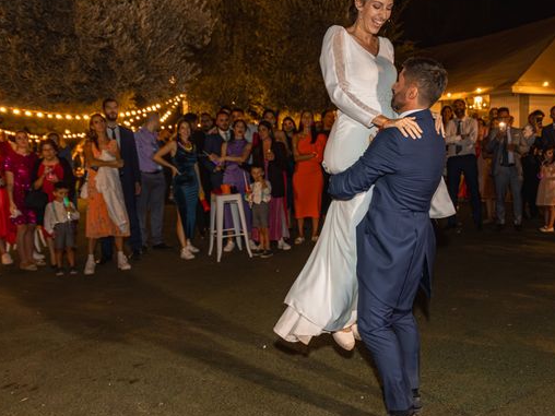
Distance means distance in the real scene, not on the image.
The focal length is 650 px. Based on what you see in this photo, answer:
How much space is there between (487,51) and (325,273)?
1951 centimetres

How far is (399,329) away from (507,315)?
251cm

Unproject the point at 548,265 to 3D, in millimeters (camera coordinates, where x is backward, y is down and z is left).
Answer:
(-7785, 703, -3295)

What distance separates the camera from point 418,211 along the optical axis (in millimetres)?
3453

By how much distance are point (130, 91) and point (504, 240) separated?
8.81m

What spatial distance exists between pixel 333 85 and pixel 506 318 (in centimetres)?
298

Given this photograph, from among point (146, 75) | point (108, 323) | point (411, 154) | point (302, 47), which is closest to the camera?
point (411, 154)

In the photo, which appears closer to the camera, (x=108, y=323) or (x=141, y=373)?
(x=141, y=373)

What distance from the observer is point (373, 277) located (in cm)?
345

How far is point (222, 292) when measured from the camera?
23.3ft

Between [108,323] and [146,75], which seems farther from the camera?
[146,75]

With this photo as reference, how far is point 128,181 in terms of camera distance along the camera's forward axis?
929cm

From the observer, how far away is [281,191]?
9.83m

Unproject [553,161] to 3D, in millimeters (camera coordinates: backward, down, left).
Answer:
(-10798, -794, -4662)

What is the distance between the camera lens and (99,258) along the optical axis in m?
9.63

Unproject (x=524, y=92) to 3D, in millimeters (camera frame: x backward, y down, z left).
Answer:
(-17052, -3095, -6614)

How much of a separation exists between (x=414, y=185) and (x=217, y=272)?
203 inches

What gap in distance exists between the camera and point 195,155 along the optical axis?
32.3ft

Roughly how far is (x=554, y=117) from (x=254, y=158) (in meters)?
5.65

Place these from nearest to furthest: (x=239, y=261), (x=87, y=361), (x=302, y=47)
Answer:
(x=87, y=361)
(x=239, y=261)
(x=302, y=47)

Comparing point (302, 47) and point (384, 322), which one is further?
point (302, 47)

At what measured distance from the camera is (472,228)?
10984 mm

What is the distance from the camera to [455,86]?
20.1 m
